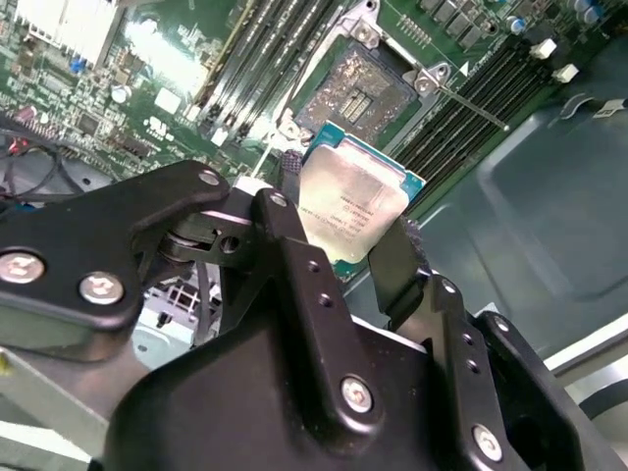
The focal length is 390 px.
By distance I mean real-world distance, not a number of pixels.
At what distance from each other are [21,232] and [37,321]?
0.68 inches

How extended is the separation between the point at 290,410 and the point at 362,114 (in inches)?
8.24

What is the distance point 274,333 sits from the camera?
0.07 metres

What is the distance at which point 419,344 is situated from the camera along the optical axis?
10.1 cm

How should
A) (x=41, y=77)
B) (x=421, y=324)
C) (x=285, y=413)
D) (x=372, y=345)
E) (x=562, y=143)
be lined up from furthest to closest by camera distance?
(x=41, y=77)
(x=562, y=143)
(x=421, y=324)
(x=372, y=345)
(x=285, y=413)

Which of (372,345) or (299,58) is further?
(299,58)

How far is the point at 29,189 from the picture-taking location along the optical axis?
0.27 metres

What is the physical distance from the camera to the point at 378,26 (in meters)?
0.21

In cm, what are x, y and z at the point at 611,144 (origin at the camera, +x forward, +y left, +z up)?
(18.6, -14.5, 4.3)

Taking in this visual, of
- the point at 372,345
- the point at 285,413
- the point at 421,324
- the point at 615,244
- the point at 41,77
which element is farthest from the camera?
the point at 41,77

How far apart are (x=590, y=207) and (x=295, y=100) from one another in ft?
0.54

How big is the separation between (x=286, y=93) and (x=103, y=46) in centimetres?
10.6

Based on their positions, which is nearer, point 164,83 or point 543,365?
point 543,365

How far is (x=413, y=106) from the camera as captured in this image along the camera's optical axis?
0.24 m

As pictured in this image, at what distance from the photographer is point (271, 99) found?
0.779ft

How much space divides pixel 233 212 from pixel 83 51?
18.7 cm

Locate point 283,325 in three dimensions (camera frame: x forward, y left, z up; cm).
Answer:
(7.7, 0.6, -1.8)

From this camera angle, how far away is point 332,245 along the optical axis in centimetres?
15.7

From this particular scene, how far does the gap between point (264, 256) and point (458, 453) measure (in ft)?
0.18

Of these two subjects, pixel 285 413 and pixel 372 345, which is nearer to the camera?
pixel 285 413

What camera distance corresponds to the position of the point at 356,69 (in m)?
0.23

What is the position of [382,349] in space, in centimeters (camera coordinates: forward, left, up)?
(8.5, -1.5, -2.5)

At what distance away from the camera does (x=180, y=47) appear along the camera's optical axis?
0.734 ft
